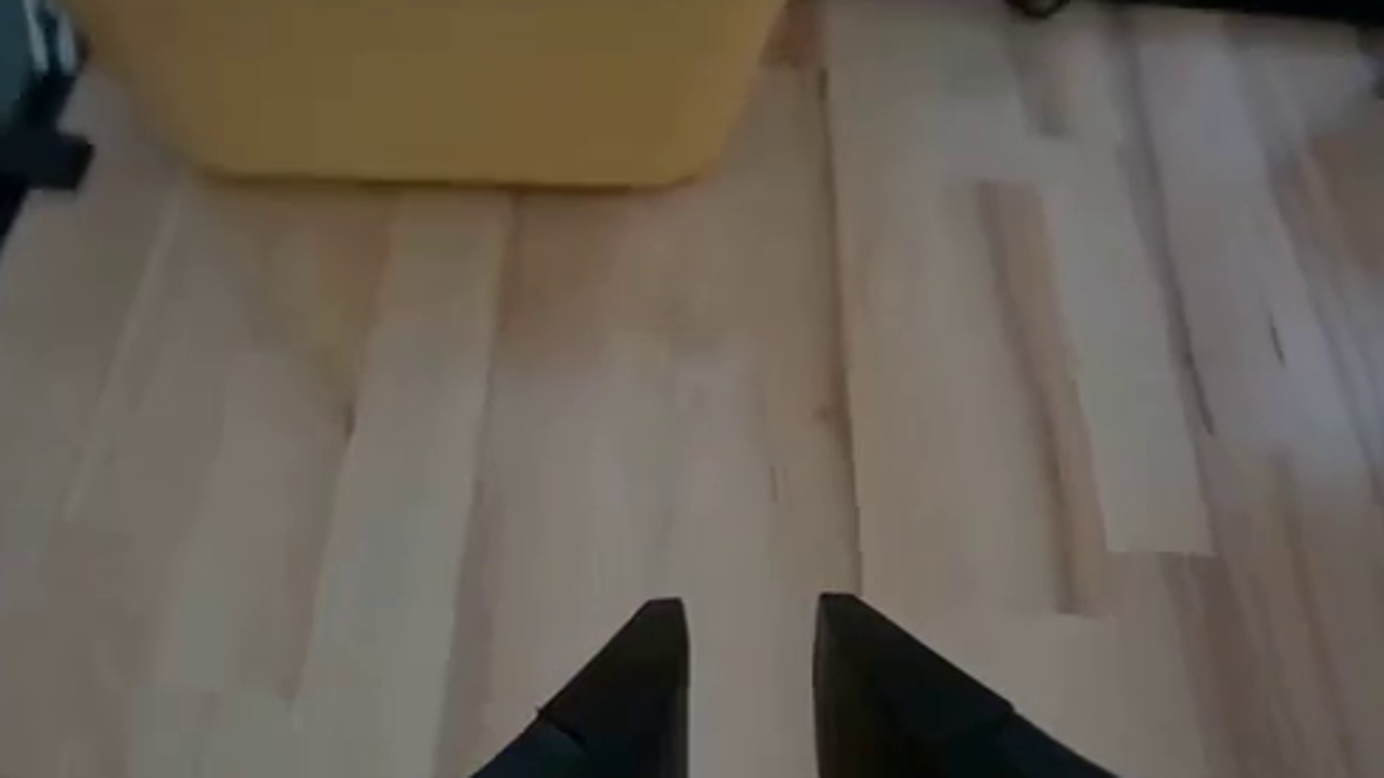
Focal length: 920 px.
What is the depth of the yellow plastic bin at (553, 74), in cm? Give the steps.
Physical size ≈ 23.1 cm
Edge pixels: (117, 74), (751, 74)
Apparent size = 751 - 117 = 634 px
Depth = focal length × physical size / apparent size = 920 × 23.1 / 634 = 33.5 cm
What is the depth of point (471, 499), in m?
0.323
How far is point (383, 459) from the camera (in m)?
0.328
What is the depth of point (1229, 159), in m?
0.421
